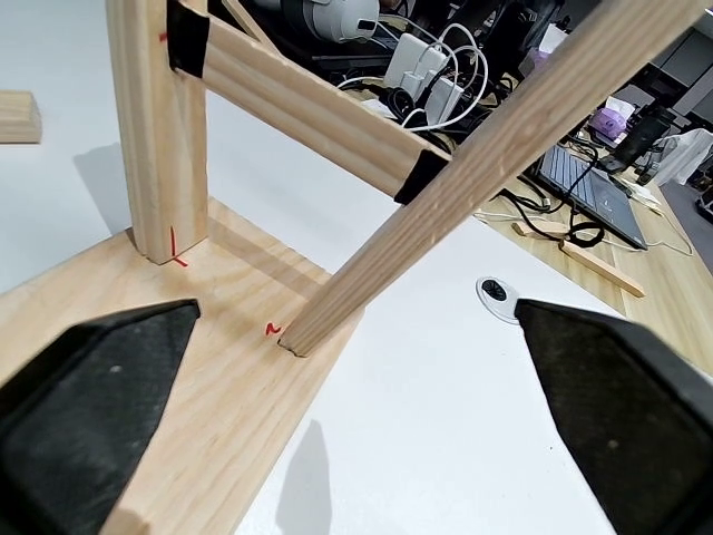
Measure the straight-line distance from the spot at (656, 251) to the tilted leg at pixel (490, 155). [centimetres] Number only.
72.4

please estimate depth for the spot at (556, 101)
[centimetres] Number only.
9.3

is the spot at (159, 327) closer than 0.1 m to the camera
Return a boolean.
true

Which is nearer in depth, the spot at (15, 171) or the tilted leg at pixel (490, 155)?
tilted leg at pixel (490, 155)

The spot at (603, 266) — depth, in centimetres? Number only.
45.6

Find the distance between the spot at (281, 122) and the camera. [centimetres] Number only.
13.3

